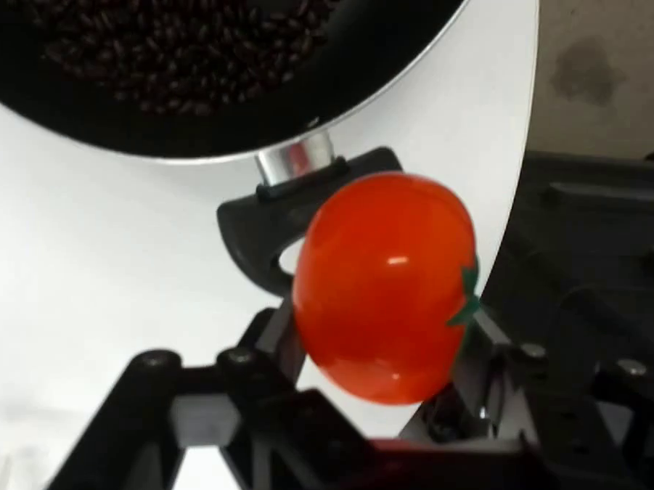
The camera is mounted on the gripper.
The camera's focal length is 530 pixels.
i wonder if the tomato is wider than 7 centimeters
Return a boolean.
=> False
